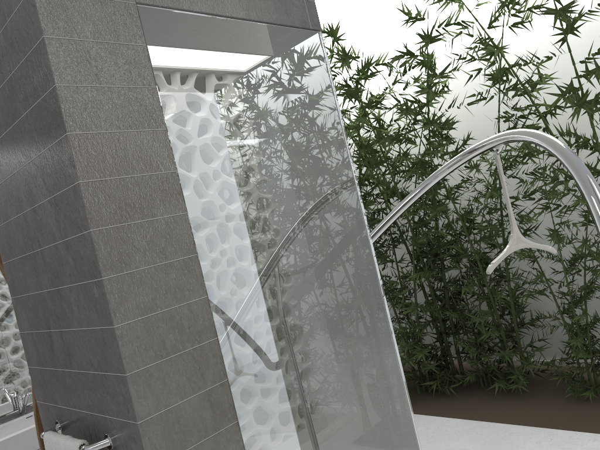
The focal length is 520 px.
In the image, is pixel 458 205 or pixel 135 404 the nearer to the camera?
pixel 135 404

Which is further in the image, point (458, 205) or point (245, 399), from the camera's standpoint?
point (458, 205)

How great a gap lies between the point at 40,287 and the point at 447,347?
393 cm

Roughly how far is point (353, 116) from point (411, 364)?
2.71m

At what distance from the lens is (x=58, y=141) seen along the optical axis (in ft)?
4.70

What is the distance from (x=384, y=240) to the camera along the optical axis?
5048 millimetres

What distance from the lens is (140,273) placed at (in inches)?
57.9

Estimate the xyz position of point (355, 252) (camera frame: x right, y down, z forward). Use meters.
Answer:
(0.23, 0.11, 2.16)

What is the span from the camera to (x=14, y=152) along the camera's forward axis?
167 centimetres

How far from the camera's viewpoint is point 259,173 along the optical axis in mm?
1855

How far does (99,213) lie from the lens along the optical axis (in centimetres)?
142

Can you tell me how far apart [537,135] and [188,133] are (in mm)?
1442

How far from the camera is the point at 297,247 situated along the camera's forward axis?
1926 millimetres

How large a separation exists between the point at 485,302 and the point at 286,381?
379cm

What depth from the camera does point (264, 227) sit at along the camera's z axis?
1.83 meters

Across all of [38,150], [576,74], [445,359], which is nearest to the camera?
[38,150]

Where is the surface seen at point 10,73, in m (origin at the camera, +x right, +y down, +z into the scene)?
(-0.88, -0.46, 1.58)

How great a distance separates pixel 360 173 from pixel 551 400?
8.45ft

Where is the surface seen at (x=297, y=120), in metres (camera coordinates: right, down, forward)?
(-0.01, -0.41, 2.04)

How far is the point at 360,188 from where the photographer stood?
16.3 ft

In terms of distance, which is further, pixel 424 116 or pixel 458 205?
pixel 458 205

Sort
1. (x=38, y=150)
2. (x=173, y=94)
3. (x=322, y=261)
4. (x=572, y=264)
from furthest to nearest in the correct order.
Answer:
(x=572, y=264) > (x=322, y=261) > (x=173, y=94) > (x=38, y=150)

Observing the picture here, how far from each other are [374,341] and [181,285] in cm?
94
